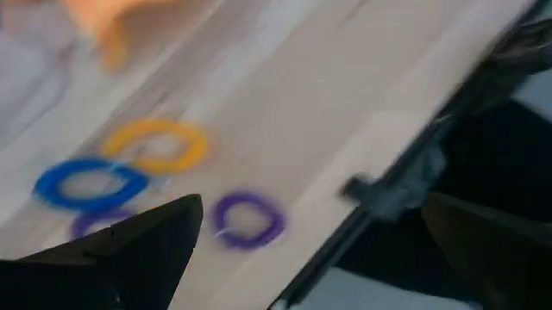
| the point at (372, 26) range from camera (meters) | 0.251 |
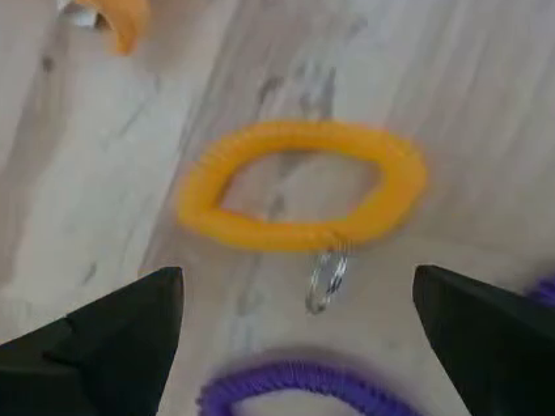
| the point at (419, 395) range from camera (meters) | 0.115 |
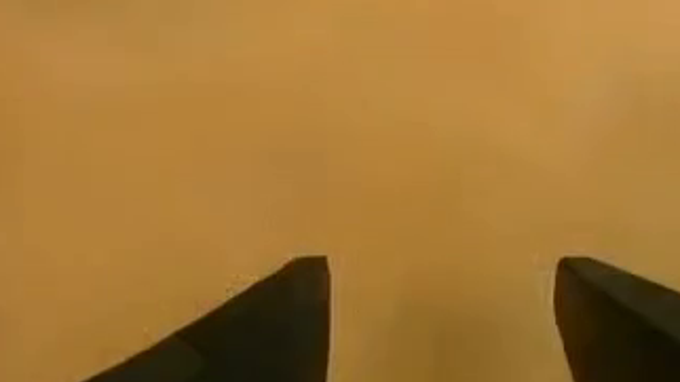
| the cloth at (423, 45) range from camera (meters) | 0.147 |
